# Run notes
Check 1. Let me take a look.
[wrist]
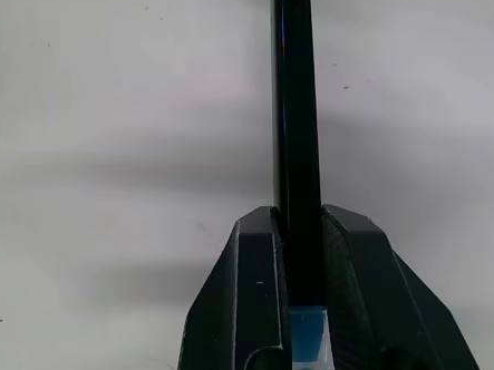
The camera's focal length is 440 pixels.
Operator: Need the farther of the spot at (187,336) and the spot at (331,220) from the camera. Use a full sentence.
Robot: Of the spot at (187,336) and the spot at (331,220), the one farther from the camera is the spot at (331,220).
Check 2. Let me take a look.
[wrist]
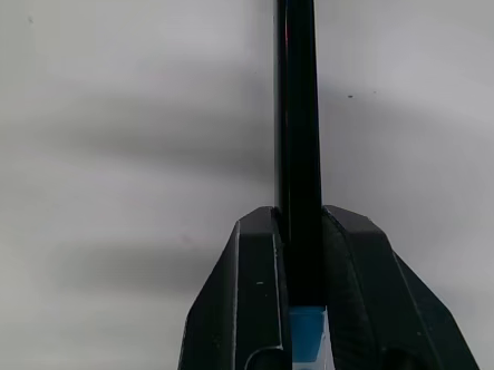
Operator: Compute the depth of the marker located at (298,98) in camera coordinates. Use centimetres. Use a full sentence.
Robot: From where the picture was taken, the marker located at (298,98) is about 10 centimeters away.
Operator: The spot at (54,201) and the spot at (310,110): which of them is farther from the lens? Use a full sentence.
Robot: Of the spot at (54,201) and the spot at (310,110), the more remote from the camera is the spot at (54,201).
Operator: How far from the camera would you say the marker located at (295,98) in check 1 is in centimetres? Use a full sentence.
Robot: The camera is separated from the marker located at (295,98) in check 1 by 10 centimeters.
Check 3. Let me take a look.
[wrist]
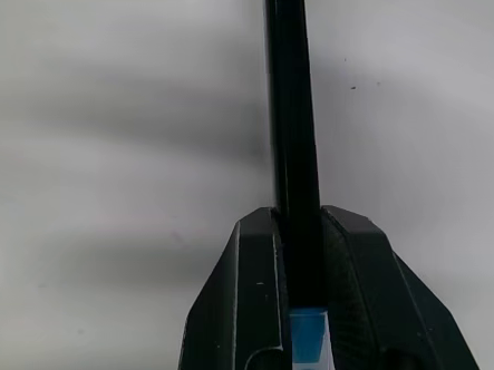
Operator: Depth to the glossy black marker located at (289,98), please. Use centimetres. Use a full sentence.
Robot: From the viewpoint of this photo, the glossy black marker located at (289,98) is 10 centimeters away.
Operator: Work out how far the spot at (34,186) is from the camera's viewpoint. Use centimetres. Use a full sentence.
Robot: Seen from the camera, the spot at (34,186) lies at a depth of 13 centimeters.
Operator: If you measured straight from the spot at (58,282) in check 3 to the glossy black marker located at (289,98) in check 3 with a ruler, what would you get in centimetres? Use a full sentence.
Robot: The estimated distance from the glossy black marker located at (289,98) in check 3 to the spot at (58,282) in check 3 is 8 centimeters.
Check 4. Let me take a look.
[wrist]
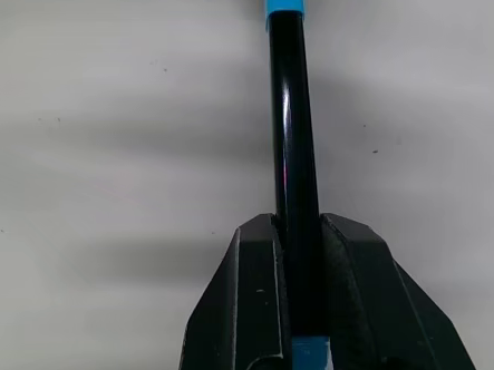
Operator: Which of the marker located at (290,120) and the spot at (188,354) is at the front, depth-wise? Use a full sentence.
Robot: The marker located at (290,120) and the spot at (188,354) differ in depth, and the closer of them is the spot at (188,354).
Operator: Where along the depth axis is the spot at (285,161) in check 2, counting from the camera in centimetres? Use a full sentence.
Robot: The spot at (285,161) in check 2 lies at roughly 10 centimeters from the camera.
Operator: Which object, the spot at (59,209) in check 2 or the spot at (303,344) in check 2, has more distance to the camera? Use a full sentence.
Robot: Measured from the camera, the farther of the spot at (59,209) in check 2 and the spot at (303,344) in check 2 is the spot at (59,209) in check 2.
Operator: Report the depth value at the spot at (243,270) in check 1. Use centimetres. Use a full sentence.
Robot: The distance between the lens and the spot at (243,270) in check 1 is 7 centimeters.
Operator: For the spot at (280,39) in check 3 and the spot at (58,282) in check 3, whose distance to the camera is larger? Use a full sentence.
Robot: Of the two, the spot at (280,39) in check 3 and the spot at (58,282) in check 3, the farther is the spot at (58,282) in check 3.
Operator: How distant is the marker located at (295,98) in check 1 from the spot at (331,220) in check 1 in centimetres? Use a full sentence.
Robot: The distance from the spot at (331,220) in check 1 to the marker located at (295,98) in check 1 is 3 centimeters.
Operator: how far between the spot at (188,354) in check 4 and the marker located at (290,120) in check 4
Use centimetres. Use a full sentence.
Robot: The vector from the spot at (188,354) in check 4 to the marker located at (290,120) in check 4 has a length of 6 centimeters.
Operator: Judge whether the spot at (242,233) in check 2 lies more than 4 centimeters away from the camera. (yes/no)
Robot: yes
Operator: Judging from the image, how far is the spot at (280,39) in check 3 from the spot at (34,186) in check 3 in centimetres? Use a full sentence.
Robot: The spot at (280,39) in check 3 and the spot at (34,186) in check 3 are 8 centimeters apart.
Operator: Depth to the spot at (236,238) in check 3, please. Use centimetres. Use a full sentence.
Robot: The distance between the lens and the spot at (236,238) in check 3 is 8 centimeters.
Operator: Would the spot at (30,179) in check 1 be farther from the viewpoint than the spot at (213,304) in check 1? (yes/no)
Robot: yes
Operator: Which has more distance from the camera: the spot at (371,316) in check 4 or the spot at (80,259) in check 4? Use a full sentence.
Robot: Measured from the camera, the farther of the spot at (80,259) in check 4 and the spot at (371,316) in check 4 is the spot at (80,259) in check 4.
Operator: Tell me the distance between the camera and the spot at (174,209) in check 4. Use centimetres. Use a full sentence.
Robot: Along the camera's viewing axis, the spot at (174,209) in check 4 is 16 centimeters out.
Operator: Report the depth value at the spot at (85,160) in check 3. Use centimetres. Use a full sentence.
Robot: The range from the camera to the spot at (85,160) in check 3 is 13 centimeters.
